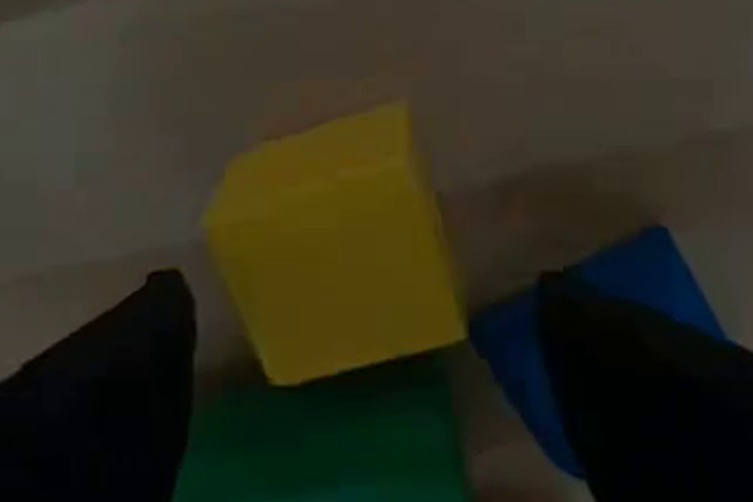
From the viewpoint of someone looking back toward the camera, is the blue block at pixel (636, 270) left of the green block at pixel (324, 477)?
yes

Sweeping your gaze from the left side of the picture, which of the yellow cube at pixel (324, 219) or the blue block at pixel (636, 270) would you notice later?
the blue block

After mirroring the image left-to-right, which would appear higher, the green block at pixel (324, 477) or the blue block at pixel (636, 270)?
the blue block

If a waterline drawn on the image rose steadily from its bottom edge, which of the yellow cube at pixel (324, 219) or the green block at pixel (324, 477) would it reach first?
the green block

